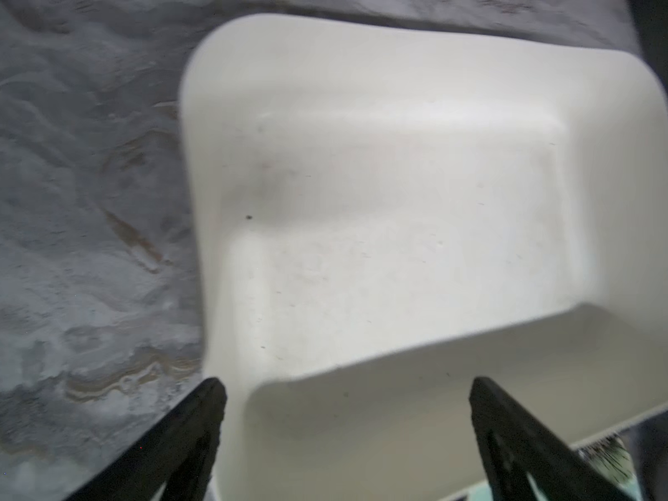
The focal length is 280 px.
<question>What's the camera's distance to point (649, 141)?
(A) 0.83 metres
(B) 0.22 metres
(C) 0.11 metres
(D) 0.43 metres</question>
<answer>B</answer>
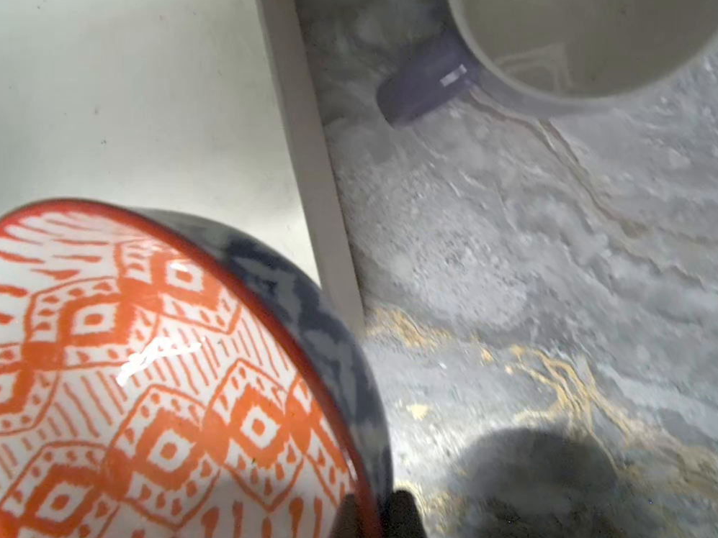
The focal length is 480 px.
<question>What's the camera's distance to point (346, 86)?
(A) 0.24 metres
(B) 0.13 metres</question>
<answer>A</answer>
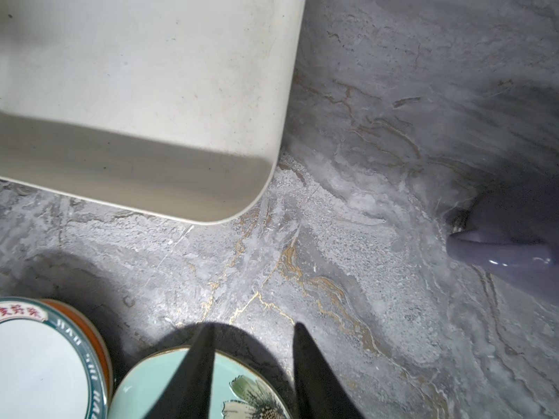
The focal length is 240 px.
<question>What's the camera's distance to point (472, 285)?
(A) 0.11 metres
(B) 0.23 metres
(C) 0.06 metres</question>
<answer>B</answer>
